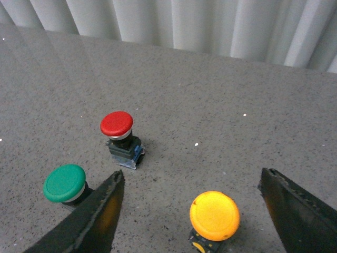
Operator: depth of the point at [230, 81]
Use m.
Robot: Looks like 0.411m.
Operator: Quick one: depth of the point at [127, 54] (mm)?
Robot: Depth: 524mm.
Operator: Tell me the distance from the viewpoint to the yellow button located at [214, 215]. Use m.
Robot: Roughly 0.163m from the viewpoint.
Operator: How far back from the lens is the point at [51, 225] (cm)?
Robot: About 24.3cm.
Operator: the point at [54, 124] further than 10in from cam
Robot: yes
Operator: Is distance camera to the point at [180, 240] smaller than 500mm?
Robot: yes
